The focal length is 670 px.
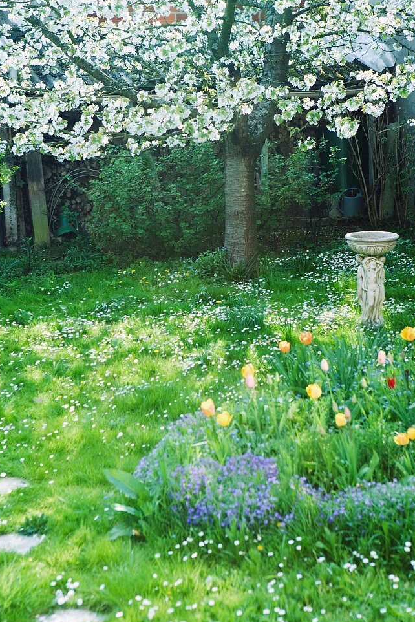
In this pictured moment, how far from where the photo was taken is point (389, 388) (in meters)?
3.80

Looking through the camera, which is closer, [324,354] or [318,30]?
[324,354]

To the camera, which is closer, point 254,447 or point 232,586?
point 232,586

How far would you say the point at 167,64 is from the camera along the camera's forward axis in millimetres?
8521

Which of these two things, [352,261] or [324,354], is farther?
[352,261]

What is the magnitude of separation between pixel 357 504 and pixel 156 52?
5.33 metres

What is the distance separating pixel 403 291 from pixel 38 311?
13.1 feet

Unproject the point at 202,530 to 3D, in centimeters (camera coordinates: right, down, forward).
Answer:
(-3, 103, 316)

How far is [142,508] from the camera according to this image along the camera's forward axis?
3235mm

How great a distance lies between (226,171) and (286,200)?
1414mm

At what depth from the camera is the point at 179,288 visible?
8024 mm

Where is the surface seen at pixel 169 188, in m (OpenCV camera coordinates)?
(-0.54, -1.71, 9.31)

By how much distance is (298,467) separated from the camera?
3.40 meters

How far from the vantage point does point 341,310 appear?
21.0ft

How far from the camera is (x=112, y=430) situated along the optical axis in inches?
177

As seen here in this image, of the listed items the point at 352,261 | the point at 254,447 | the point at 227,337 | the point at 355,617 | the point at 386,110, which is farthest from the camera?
the point at 386,110

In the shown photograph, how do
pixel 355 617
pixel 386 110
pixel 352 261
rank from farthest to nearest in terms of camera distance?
pixel 386 110
pixel 352 261
pixel 355 617

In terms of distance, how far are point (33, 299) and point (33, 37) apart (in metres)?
3.35

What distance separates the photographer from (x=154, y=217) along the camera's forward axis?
922 centimetres

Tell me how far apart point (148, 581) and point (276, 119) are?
445 cm

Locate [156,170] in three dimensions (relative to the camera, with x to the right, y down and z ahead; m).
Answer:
(-0.71, -1.98, 9.39)

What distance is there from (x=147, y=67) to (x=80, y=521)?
20.5ft

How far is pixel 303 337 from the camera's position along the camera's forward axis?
390cm
